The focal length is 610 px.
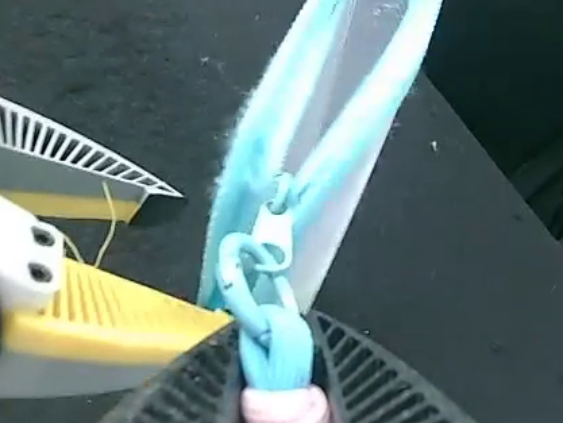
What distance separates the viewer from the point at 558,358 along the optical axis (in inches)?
16.41

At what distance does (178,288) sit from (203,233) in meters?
0.039

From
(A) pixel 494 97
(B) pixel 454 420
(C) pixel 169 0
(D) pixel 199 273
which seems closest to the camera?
(B) pixel 454 420

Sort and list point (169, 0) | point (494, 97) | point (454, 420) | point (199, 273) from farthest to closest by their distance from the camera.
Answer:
point (494, 97) → point (169, 0) → point (199, 273) → point (454, 420)

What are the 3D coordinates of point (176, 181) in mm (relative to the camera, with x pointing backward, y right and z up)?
(-370, -62, 18)

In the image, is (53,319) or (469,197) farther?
(469,197)

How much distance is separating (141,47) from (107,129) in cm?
7.6

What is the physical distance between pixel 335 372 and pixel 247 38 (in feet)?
1.293

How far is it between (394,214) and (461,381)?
0.122 m

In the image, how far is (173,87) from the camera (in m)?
0.412

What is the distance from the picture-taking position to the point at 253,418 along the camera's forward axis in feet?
0.347

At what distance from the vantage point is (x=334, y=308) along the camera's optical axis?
0.368 m

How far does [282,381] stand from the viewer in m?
0.109

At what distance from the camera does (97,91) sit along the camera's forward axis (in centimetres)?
38.7

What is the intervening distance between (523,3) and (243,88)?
0.357 m

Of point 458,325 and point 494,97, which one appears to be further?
point 494,97

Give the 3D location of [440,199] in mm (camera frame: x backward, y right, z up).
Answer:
(-457, 121, 9)

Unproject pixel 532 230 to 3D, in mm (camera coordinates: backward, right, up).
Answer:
(-481, 202, -15)

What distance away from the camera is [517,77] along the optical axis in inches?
26.19

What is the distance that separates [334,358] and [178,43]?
364 mm

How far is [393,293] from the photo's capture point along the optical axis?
391 millimetres

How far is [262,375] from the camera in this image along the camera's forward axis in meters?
0.111

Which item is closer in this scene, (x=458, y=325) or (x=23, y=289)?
(x=23, y=289)
